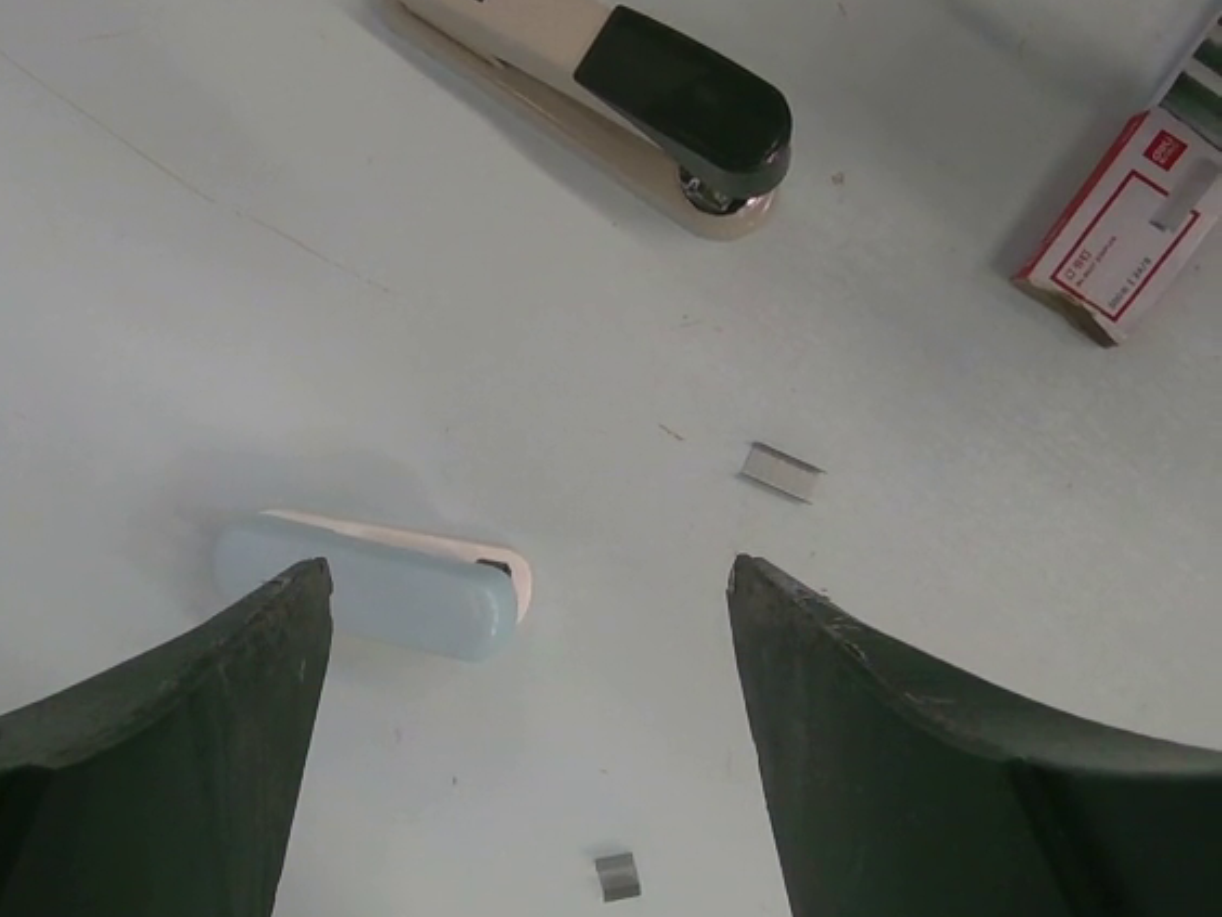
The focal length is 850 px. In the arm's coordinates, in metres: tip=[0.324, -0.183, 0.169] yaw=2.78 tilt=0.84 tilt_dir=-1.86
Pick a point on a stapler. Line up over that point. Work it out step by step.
Stapler: pixel (681, 122)
Spot straight below the gripper: (564, 496)
Offset right in the picture ≈ 0.036 m
Offset up in the picture ≈ 0.111 m
Picture right, in the arm's axes = (cos(yaw), sin(yaw)) = (cos(2.78), sin(2.78)) = (-0.935, 0.354)
Picture up, in the arm's axes = (-sin(yaw), cos(yaw)) = (-0.354, -0.935)
Move = offset right * picture right + offset up * picture up = 0.036 * (-0.935, 0.354) + 0.111 * (-0.354, -0.935) = (-0.073, -0.091) m
New position = tip + move = (0.324, -0.183) + (-0.073, -0.091) = (0.251, -0.274) m
Length of the move = sqrt((-0.073)^2 + (-0.091)^2) = 0.117 m
Lined up before moving (within 0.02 m)? 0.117 >= 0.02, so no
